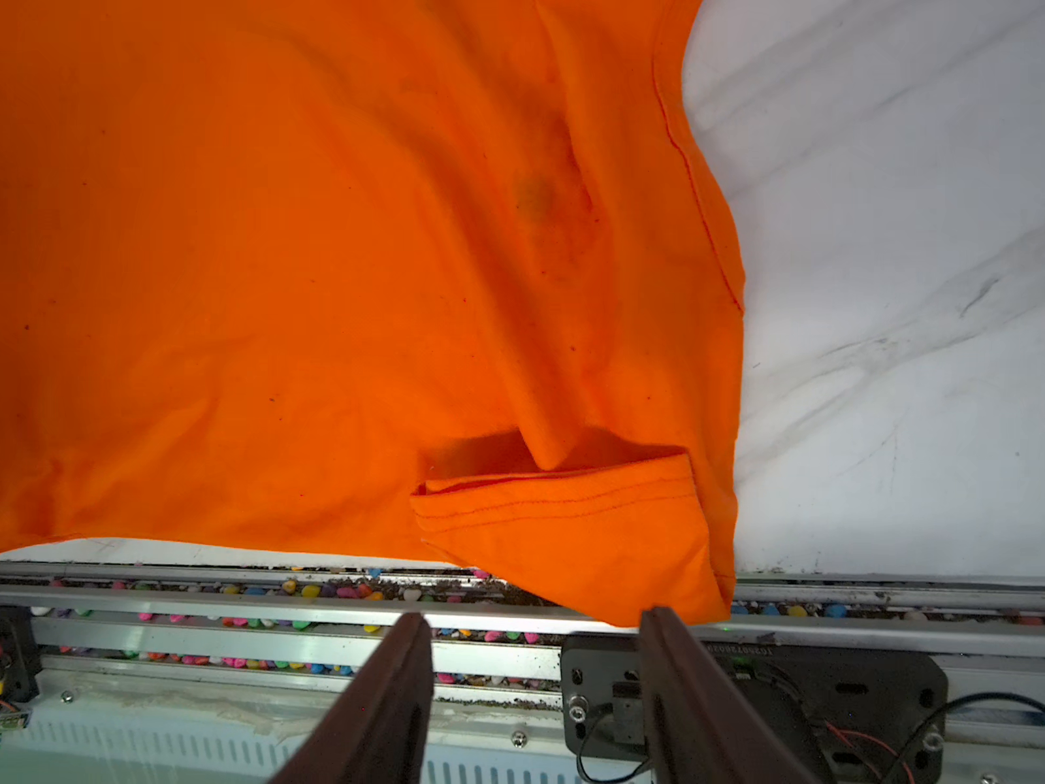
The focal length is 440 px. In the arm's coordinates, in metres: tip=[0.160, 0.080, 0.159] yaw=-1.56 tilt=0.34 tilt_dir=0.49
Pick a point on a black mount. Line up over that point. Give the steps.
Black mount: at (737, 651)
Where the gripper would land: (578, 446)
Error right in the image ≈ 0.092 m
Error up in the image ≈ -0.113 m
Image right, in the arm's axes = (cos(yaw), sin(yaw)) = (cos(-1.56), sin(-1.56)) = (0.011, -1.000)
Image up, in the arm's axes = (-sin(yaw), cos(yaw)) = (1.000, 0.011)
Move = error right × image right + error up × image up = 0.092 × (0.011, -1.000) + (-0.113) × (1.000, 0.011) = (-0.112, -0.093) m
Target = tip + move = (0.160, 0.080) + (-0.112, -0.093) = (0.048, -0.013) m
Length of the move = √((-0.112)² + (-0.093)²) = 0.146 m
Lined up already (within 0.02 m)? 0.146 ≥ 0.02, so no
